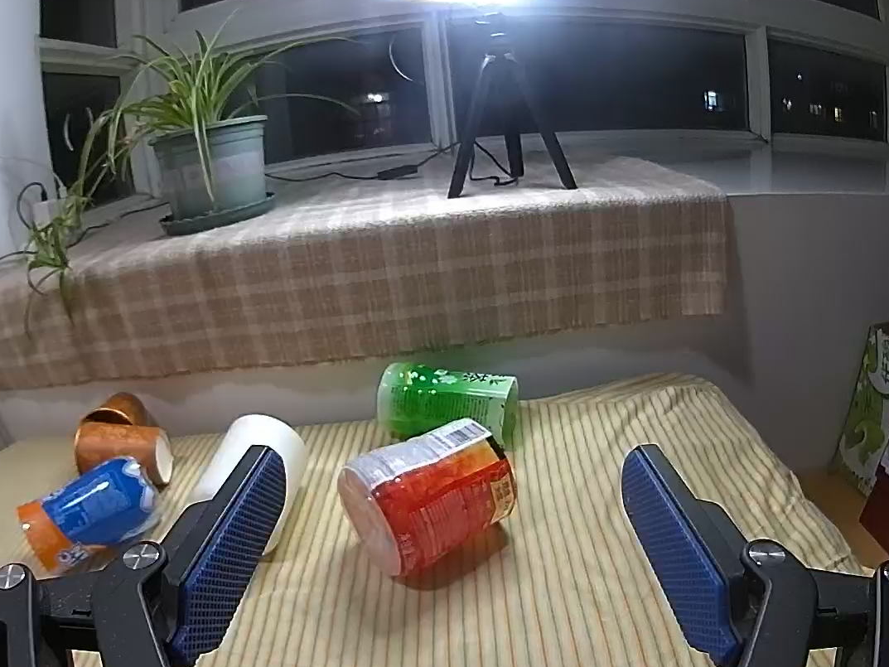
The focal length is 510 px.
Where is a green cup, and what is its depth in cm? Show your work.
Position in the image: (448, 402)
Opposite edges: (376, 402), (517, 405)
Size in pixels = √((517 - 376)² + (405 - 402)²) = 141 px
Real size ≈ 12.2 cm
Distance from the camera = focal length · real size / size in pixels = 510 · 12.2 / 141 = 44.1 cm
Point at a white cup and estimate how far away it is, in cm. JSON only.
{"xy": [263, 432], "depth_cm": 36.4}
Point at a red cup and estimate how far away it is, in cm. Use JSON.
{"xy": [436, 493], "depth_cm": 29.2}
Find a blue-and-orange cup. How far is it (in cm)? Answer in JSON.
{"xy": [88, 514], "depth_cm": 29.4}
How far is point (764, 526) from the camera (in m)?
0.293
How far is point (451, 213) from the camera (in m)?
0.449
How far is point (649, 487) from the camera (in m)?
0.100
